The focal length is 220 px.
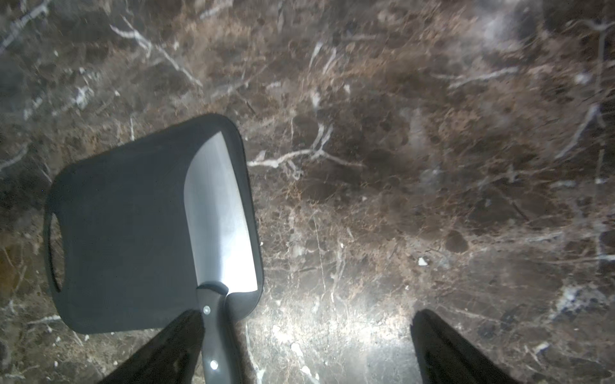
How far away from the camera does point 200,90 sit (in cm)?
21.6

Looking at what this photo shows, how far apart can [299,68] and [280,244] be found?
0.153 meters

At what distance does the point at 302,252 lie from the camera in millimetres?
198

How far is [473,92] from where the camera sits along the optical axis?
6.69 inches

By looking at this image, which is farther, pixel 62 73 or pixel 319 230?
pixel 62 73

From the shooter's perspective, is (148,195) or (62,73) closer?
(148,195)

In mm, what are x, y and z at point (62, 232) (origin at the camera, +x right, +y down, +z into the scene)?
(-284, 41, 252)

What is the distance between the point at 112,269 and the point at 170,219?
0.092 metres

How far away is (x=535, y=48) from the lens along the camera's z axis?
0.532 ft

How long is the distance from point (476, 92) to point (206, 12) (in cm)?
25.4

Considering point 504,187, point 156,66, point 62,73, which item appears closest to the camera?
point 504,187

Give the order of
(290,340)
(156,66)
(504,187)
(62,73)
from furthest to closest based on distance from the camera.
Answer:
(62,73) > (156,66) > (290,340) > (504,187)

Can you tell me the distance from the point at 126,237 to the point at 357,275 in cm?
24.6

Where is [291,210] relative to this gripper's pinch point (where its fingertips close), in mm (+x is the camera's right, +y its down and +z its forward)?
(-12, -38, 105)

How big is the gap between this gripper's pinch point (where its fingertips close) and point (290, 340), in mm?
130

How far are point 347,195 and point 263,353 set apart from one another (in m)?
0.162

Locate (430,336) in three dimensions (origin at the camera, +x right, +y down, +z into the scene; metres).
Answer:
(0.047, 0.050, 0.081)

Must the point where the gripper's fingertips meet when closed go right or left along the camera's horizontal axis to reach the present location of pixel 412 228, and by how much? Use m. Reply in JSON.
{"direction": "right", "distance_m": 0.089}

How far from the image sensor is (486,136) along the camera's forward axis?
168mm

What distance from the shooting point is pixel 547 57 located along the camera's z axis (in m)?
0.161

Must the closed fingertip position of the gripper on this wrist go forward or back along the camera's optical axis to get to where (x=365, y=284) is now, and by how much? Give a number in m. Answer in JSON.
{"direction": "forward", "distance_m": 0.091}

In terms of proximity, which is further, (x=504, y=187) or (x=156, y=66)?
(x=156, y=66)

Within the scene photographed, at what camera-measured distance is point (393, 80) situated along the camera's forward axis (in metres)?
0.182

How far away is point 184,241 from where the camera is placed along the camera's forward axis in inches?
8.67

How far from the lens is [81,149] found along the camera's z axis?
246 mm

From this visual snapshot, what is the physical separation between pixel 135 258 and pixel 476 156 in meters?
0.337

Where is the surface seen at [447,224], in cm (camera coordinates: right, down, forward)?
(11.5, 2.2, 17.3)
